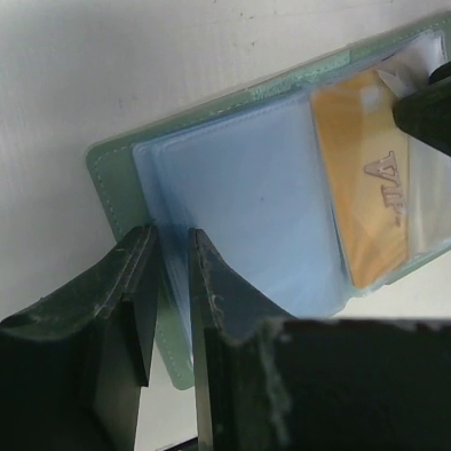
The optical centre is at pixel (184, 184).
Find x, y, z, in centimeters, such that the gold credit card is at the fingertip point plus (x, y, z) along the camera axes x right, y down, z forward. (7.8, -3.0, 2.3)
